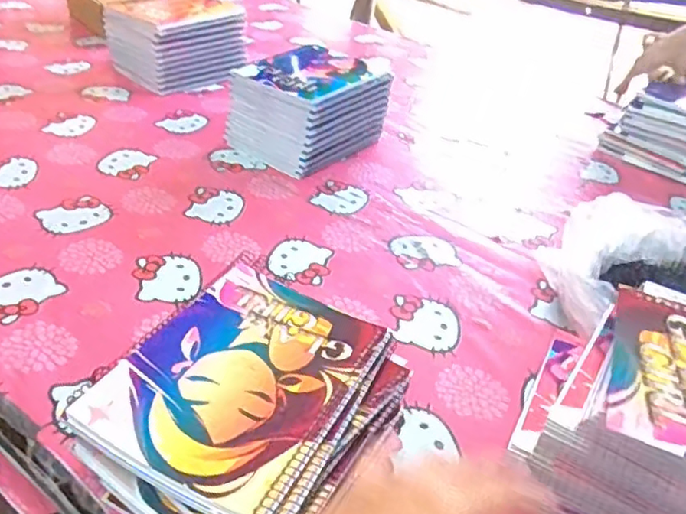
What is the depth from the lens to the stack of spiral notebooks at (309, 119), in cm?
91.8
